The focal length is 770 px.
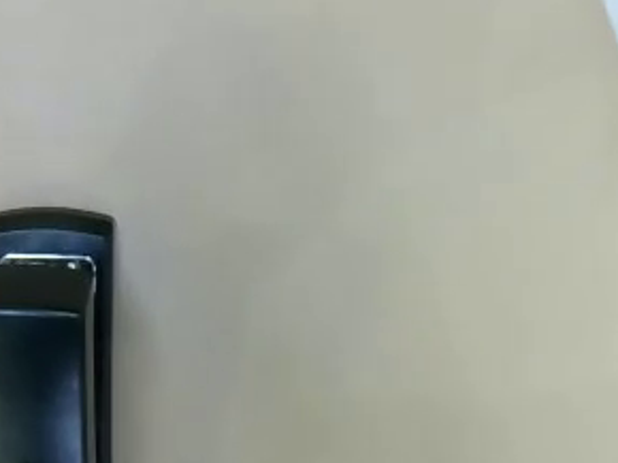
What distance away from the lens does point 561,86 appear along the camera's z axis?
0.223 metres

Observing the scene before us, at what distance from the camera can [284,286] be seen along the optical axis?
0.211m

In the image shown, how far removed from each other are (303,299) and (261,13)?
0.078 metres

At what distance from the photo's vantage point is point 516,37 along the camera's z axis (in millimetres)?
218

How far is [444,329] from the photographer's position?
0.224 meters

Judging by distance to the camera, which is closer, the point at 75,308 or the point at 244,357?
the point at 75,308

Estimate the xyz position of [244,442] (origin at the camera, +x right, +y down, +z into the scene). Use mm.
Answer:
(-18, 60, 215)

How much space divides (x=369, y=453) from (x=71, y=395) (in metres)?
0.110

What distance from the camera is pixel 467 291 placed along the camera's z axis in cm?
22.4

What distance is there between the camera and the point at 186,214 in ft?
0.665

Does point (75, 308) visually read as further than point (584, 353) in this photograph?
No

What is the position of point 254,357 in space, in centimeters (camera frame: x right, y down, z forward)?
(-1.5, 3.5, 21.2)

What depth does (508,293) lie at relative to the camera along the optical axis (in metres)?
0.228

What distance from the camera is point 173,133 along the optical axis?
0.199m

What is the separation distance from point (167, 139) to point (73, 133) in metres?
0.025

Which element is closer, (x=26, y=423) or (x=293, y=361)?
(x=26, y=423)

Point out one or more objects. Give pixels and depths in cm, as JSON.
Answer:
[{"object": "small black stapler", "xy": [30, 412], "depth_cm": 14.0}]
